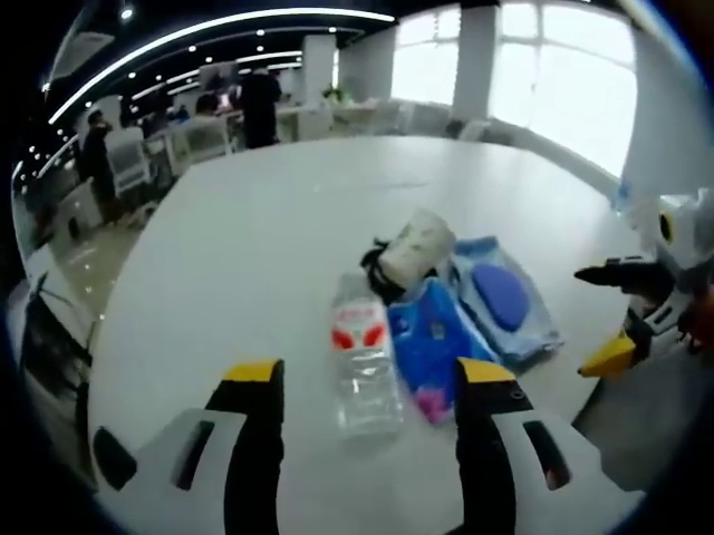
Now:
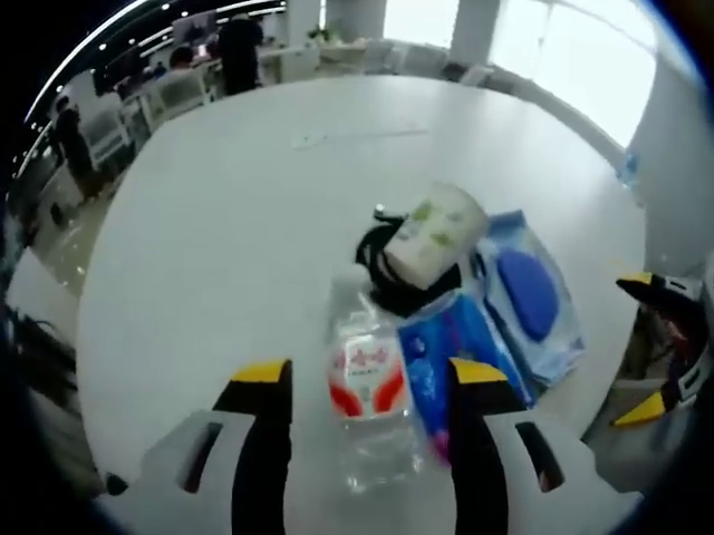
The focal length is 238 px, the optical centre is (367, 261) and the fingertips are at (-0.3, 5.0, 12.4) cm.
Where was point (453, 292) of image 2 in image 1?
[425, 281]
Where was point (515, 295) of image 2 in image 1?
[489, 298]
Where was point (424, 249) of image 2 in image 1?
[404, 253]
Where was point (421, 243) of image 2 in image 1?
[402, 250]
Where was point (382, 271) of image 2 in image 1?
[377, 278]
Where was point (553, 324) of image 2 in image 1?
[525, 319]
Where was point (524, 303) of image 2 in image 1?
[497, 303]
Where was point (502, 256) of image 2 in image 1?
[476, 270]
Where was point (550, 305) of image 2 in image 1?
[522, 305]
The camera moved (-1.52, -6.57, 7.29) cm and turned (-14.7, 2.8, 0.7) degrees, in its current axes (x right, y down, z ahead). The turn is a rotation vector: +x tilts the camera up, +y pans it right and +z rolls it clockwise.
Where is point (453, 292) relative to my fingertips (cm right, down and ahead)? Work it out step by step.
In image 1: (425, 281)
Lens distortion: small
With the camera's turn undone = (425, 281) rotated by (14.7, -2.8, -0.7) degrees = (413, 219)
Parallax in y = 219 - 292 = -73 px
Pixels from centre = 219 - 261 = -42 px
Depth = (focal length · move down - pixels from centre · move ahead) / parallax = (238 · (-6.57) - (-42) · 7.29) / (-73) = (-1563.66 - (-306.18)) / (-73) = -1257.48 / (-73) = 17.2 cm
Right of the camera ≈ 6.6 cm
Down from the camera ≈ 2.4 cm
Offset = (right, down, depth) - fingertips = (6.6, 2.4, 17.2) - (-0.3, 5.0, 12.4) = (6.9, -2.6, 4.8) cm
Between the fingers? no
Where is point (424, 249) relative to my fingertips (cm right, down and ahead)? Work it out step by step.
In image 1: (404, 253)
Lens distortion: small
With the camera's turn undone = (404, 253) rotated by (14.7, -2.8, -0.7) degrees = (393, 190)
Parallax in y = 190 - 249 = -59 px
Pixels from centre = 190 - 261 = -71 px
Depth = (focal length · move down - pixels from centre · move ahead) / parallax = (238 · (-6.57) - (-71) · 7.29) / (-59) = (-1563.66 - (-517.59)) / (-59) = -1046.07 / (-59) = 17.7 cm
Right of the camera = (x - centre x) · depth / focal length = (424 - 367) · 17.7 / 238 = 4.2 cm
Down from the camera = (y - centre y) · depth / focal length = (249 - 261) · 17.7 / 238 = -0.9 cm
Offset = (right, down, depth) - fingertips = (4.2, -0.9, 17.7) - (-0.3, 5.0, 12.4) = (4.5, -5.9, 5.3) cm
Between the fingers? no
